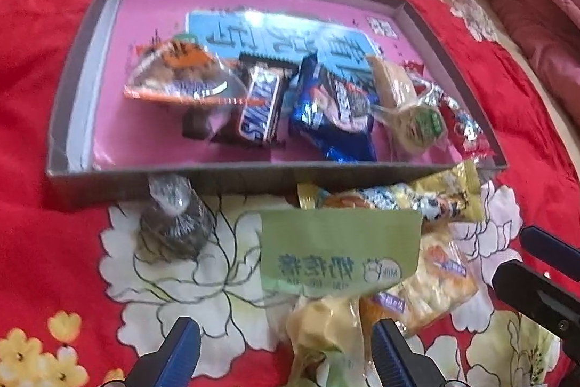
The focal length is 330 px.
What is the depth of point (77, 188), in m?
0.13
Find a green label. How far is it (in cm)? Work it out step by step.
Pixel: (353, 251)
Edge pixels: (260, 252), (418, 252)
Size in pixels = 418 - 260 = 158 px
Physical size ≈ 7.6 cm
Distance from the camera = focal length · physical size / size in pixels = 330 · 7.6 / 158 = 15.9 cm
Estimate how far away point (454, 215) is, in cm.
17.3
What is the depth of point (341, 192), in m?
0.17
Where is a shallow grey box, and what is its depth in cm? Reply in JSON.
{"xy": [80, 184], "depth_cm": 12.4}
